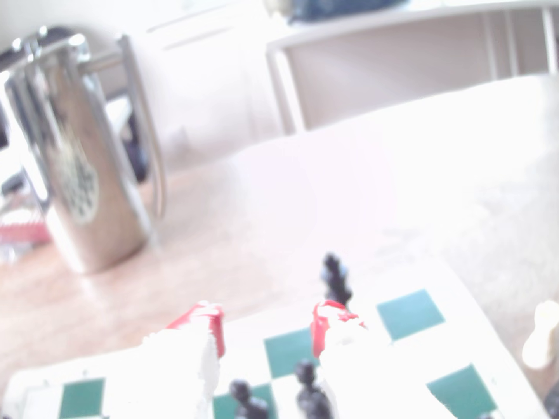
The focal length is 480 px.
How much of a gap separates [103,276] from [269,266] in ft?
0.456

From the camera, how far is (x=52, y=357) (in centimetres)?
28.9

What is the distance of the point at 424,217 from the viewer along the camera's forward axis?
12.79 inches

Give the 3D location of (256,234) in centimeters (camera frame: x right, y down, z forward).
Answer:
(-1.7, 1.9, 35.4)

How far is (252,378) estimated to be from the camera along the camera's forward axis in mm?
242

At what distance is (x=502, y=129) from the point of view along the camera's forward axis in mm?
399

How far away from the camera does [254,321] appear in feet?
0.920

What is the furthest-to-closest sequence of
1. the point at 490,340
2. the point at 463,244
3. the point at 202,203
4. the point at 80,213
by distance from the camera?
the point at 202,203, the point at 80,213, the point at 463,244, the point at 490,340

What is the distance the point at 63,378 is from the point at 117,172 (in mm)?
168

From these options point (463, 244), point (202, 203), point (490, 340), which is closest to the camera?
point (490, 340)

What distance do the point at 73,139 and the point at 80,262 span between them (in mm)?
102

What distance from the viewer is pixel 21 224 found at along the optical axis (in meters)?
0.439

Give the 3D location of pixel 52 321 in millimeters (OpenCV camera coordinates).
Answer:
(-174, 86, 322)

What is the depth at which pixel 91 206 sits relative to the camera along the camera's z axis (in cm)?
34.8

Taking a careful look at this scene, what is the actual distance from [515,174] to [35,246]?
1.466 ft

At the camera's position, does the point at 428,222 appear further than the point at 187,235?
No

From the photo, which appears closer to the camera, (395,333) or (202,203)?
(395,333)

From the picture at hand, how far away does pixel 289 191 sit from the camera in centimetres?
39.4

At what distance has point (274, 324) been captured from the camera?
0.902ft

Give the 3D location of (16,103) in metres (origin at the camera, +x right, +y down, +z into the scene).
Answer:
(-0.201, -0.083, 0.308)

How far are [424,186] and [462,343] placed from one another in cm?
15.5

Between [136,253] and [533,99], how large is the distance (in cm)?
42.9

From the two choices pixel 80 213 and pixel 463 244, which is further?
pixel 80 213
